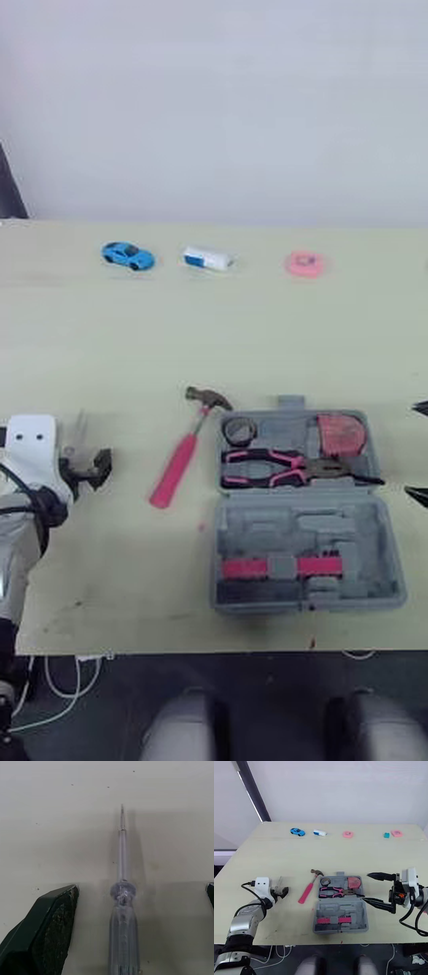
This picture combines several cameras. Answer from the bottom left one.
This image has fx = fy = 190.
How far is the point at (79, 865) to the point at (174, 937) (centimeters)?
approx 7 cm
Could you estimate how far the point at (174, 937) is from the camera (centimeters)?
It's about 9 cm away.
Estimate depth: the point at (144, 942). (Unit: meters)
Close to 0.09 m.
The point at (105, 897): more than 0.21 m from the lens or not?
No
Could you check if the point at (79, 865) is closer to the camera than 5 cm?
No
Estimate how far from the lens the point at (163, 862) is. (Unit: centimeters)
Roughly 11 cm from the viewpoint.
